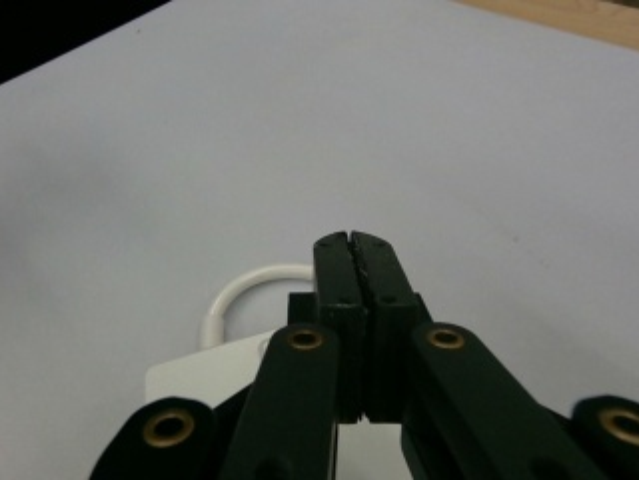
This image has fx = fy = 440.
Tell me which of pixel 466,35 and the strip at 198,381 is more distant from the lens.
Pixel 466,35 is the farther one.

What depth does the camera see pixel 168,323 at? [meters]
Around 0.194 m.

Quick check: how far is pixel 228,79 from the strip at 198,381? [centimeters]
Best guess: 23.3 cm.

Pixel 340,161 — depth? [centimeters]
Depth: 24.6 cm.

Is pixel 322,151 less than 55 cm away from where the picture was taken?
yes

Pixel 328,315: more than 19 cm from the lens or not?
no

